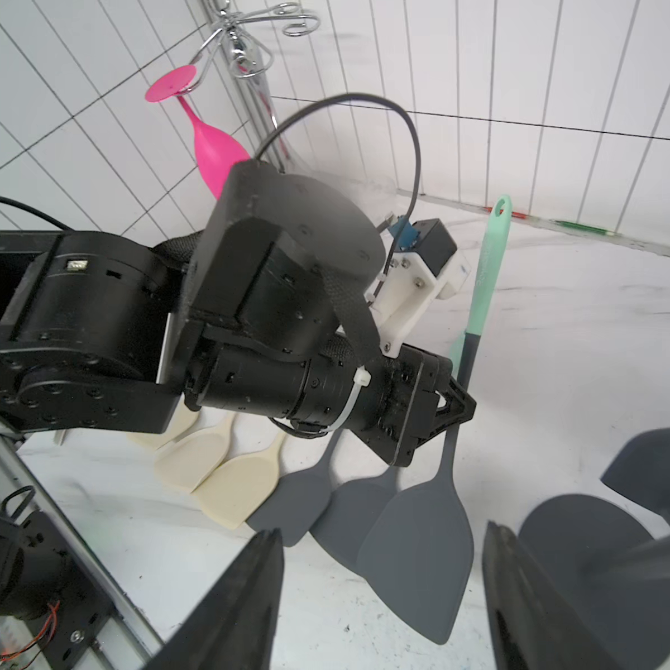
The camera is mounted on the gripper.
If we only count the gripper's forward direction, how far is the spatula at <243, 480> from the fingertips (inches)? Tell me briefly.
About 10.7 in, forward only.
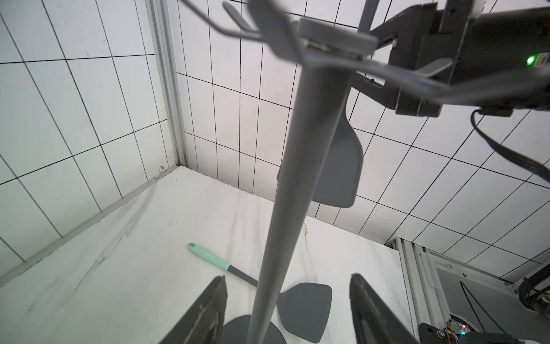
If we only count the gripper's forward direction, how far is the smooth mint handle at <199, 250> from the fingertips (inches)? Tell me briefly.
About 9.2 in, forward only.
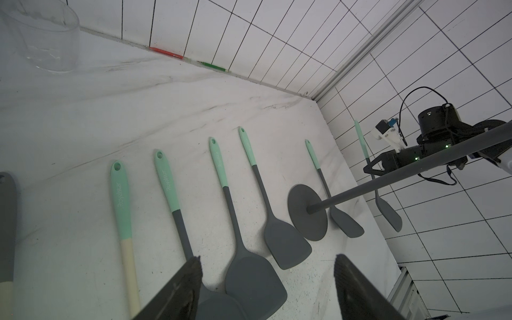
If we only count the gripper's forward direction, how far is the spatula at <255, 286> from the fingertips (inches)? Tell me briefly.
About 4.5 in, forward only.
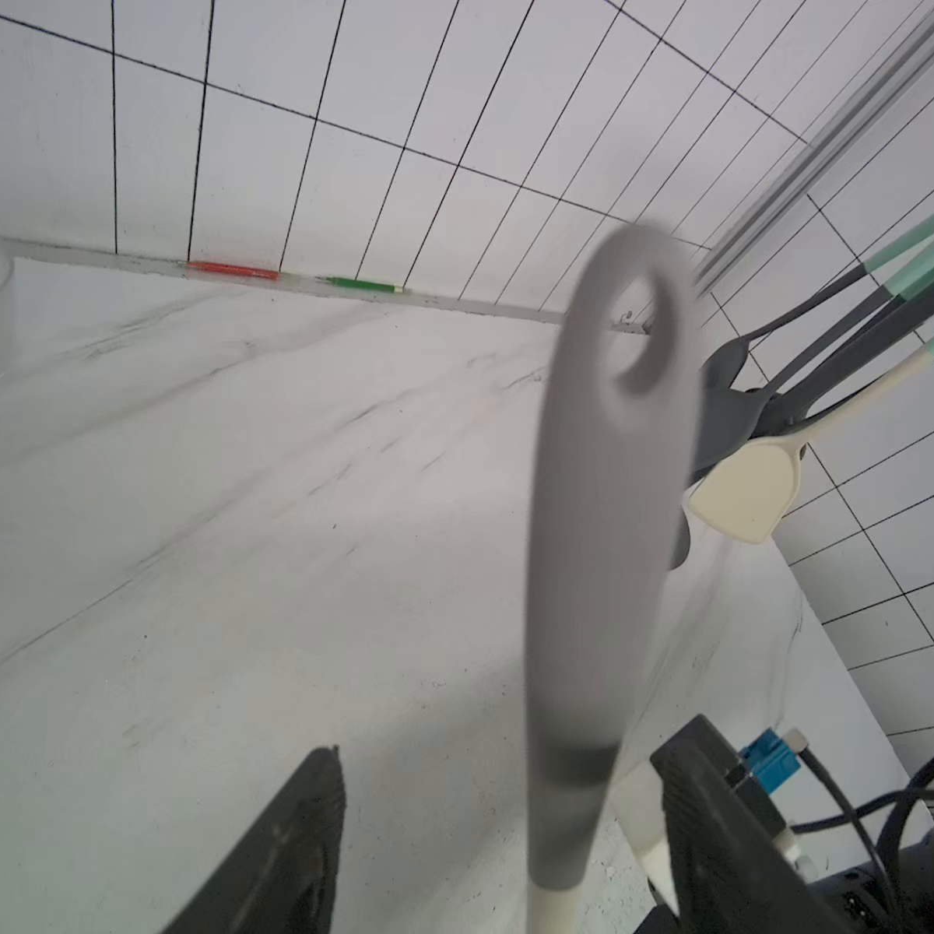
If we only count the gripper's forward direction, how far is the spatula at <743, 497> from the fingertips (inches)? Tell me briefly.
About 14.0 in, forward only.
